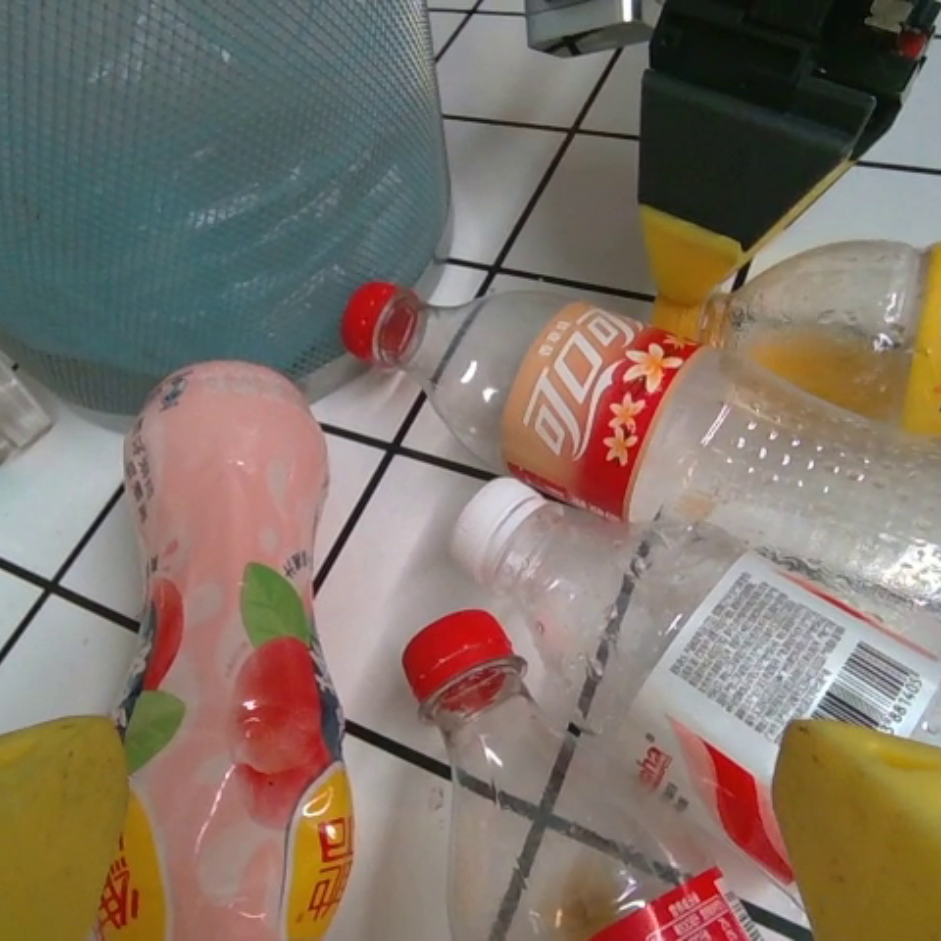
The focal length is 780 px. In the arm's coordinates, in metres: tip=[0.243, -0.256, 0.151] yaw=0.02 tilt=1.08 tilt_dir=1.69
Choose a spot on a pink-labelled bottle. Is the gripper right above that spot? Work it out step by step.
Pink-labelled bottle: pixel (224, 667)
Spot straight below the gripper: (541, 895)
Gap right in the picture ≈ -0.071 m
Gap up in the picture ≈ 0.046 m
Picture right, in the arm's axes = (cos(yaw), sin(yaw)) = (cos(0.02), sin(0.02)) = (1.000, 0.020)
Picture up, in the arm's axes = (-sin(yaw), cos(yaw)) = (-0.020, 1.000)
Move = gap right × picture right + gap up × picture up = -0.071 × (1.000, 0.020) + 0.046 × (-0.020, 1.000) = (-0.072, 0.045) m
Target = tip + move = (0.243, -0.256) + (-0.072, 0.045) = (0.171, -0.211) m
Distance to move = √((-0.072)² + 0.045²) = 0.085 m
Lined up (within 0.02 m)? 0.085 ≥ 0.02, so no
